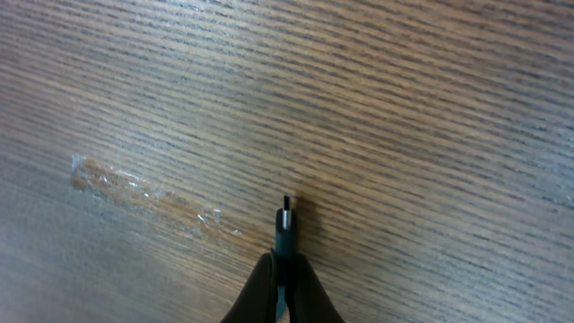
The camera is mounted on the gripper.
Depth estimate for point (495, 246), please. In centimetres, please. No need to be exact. 8 centimetres.
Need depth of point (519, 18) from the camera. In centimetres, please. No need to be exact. 6 centimetres.
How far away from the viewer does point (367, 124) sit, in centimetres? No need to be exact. 8 centimetres.
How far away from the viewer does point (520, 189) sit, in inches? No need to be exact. 3 inches.
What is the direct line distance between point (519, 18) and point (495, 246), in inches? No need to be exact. 2 inches.
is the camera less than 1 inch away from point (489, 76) Nope.
